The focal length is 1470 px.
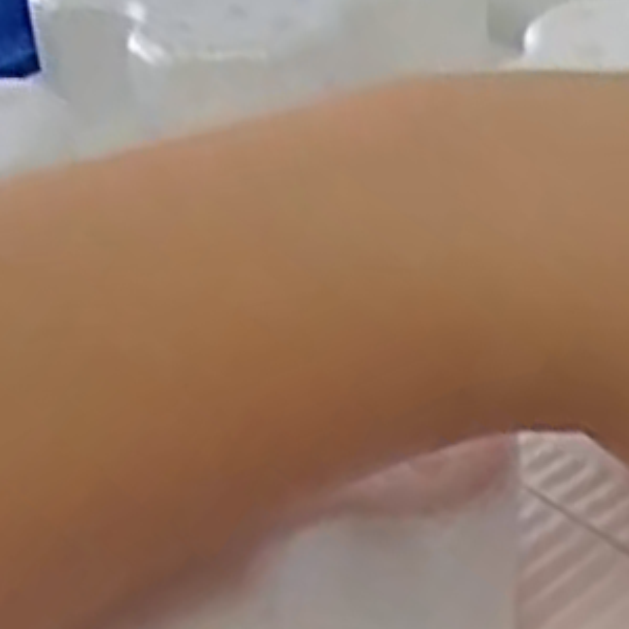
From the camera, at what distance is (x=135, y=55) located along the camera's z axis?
0.39 m

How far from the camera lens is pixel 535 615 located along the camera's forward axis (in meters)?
0.28

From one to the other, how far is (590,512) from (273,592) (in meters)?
0.10

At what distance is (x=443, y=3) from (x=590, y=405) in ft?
0.71

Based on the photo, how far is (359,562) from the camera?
23.2 cm

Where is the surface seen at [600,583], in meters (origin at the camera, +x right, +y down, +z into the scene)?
(0.055, 0.052, 0.287)

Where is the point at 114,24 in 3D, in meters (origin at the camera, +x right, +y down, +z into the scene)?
(-0.054, -0.079, 0.397)

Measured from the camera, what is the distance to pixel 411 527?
0.24 metres

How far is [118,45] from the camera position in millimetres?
394

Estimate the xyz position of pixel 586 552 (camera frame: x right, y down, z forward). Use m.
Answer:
(0.054, 0.047, 0.292)

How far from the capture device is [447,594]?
0.25 m

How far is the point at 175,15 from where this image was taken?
388 mm

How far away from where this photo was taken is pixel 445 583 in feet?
0.81

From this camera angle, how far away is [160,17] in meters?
0.39
